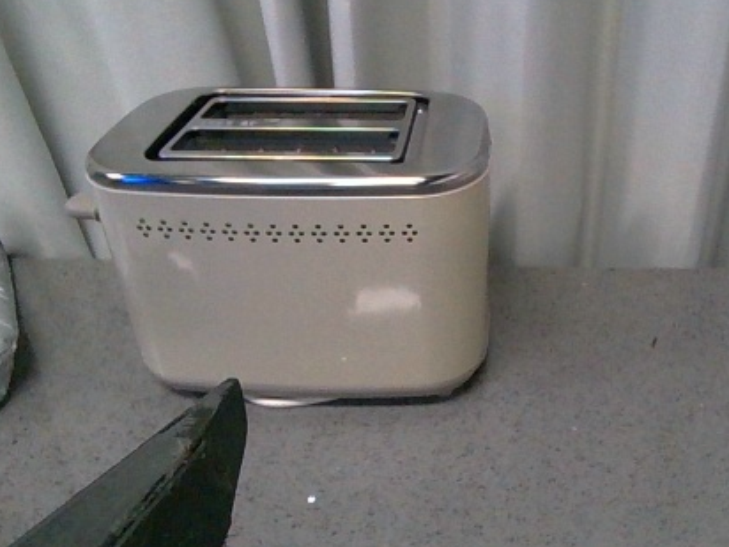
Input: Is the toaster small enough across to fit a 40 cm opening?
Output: Yes
